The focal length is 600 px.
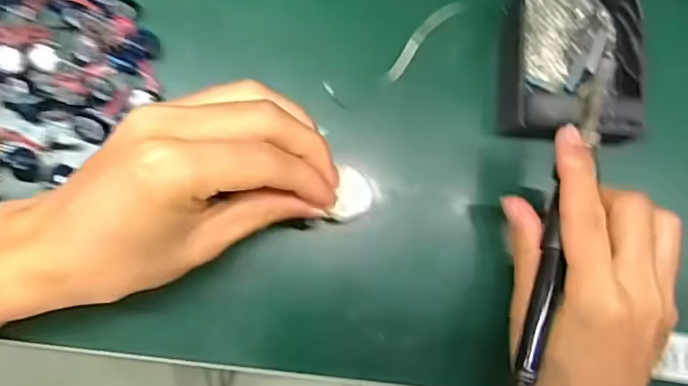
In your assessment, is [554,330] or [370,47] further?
[370,47]

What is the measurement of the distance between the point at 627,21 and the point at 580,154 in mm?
119

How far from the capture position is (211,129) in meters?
0.239

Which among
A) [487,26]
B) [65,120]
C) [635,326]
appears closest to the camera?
[635,326]

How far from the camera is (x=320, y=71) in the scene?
1.109ft

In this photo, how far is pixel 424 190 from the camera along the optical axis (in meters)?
0.344

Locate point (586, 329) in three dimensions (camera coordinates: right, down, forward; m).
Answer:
(0.110, 0.062, 0.275)

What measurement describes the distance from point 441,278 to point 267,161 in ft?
0.456

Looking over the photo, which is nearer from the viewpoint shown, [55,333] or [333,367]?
[55,333]

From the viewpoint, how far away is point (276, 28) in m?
0.336

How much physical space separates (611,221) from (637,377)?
78mm

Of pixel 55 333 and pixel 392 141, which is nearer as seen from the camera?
pixel 55 333

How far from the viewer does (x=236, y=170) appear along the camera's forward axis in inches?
9.44

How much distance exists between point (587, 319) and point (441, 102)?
141mm

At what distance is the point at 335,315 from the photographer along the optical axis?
13.39 inches

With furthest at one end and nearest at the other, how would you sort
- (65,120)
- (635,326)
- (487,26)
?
(487,26), (65,120), (635,326)

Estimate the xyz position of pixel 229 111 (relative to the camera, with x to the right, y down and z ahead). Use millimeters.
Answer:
(-47, -34, 247)

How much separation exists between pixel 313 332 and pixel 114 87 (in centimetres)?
17.1

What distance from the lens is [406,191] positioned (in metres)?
0.344

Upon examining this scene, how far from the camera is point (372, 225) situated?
342mm

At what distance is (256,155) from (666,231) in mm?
204

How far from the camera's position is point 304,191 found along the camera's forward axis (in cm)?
26.3

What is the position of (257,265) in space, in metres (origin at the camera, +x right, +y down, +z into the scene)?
(-0.048, 0.040, 0.337)
